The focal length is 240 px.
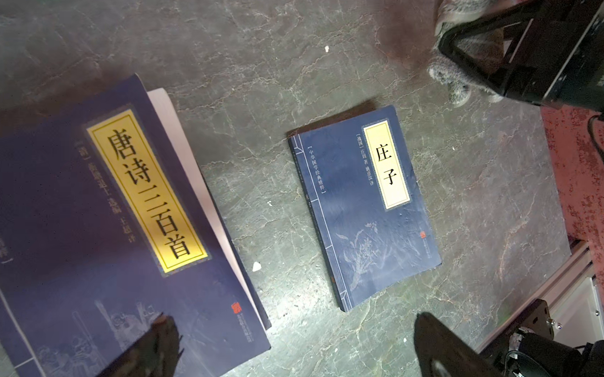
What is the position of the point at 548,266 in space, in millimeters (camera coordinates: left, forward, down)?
(-452, 450, 134)

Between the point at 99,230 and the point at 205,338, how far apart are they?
9.3cm

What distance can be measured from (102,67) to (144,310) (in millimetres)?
182

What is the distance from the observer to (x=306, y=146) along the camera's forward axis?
253mm

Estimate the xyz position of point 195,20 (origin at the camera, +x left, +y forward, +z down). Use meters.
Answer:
(0.100, 0.225, -0.148)

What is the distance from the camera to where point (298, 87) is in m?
0.27

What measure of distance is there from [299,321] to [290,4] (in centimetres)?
32.0

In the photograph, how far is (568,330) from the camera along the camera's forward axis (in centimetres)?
45.5

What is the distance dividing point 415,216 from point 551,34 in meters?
0.19

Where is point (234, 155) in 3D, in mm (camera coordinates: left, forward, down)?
(65, 232, -30)

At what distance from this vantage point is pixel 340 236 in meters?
0.26

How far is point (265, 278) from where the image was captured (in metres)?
0.24

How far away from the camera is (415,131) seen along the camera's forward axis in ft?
1.10

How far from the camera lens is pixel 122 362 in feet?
0.23

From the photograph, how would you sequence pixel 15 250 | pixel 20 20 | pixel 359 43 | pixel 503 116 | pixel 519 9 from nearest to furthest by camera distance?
pixel 15 250 < pixel 20 20 < pixel 519 9 < pixel 359 43 < pixel 503 116

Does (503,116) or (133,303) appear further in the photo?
(503,116)

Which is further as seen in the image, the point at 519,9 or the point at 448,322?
the point at 448,322

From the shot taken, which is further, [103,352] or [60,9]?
[60,9]

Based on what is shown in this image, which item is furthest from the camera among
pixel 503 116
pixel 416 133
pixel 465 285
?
pixel 503 116

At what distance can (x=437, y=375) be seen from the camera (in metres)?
0.08

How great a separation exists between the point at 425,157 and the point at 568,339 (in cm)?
45.9

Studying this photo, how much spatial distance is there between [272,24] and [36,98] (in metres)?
0.21

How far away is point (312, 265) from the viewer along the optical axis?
0.26m
